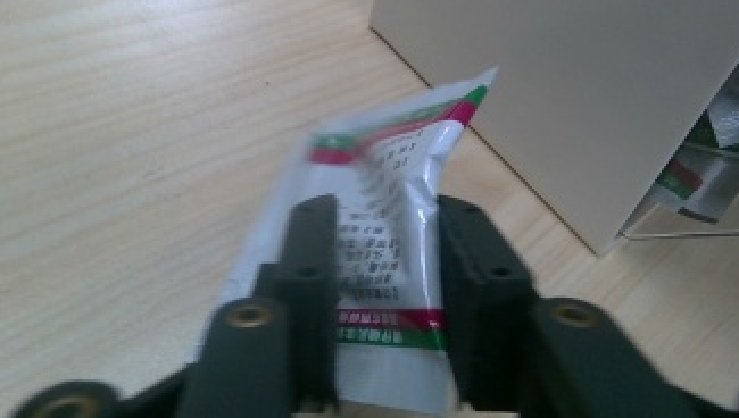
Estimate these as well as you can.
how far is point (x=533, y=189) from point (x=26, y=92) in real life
approximately 16.8cm
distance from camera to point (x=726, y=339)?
approximately 16.6cm
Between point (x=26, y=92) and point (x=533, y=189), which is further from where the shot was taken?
point (x=533, y=189)
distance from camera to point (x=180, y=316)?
approximately 12.2cm
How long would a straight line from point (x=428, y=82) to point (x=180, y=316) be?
approximately 12.3cm
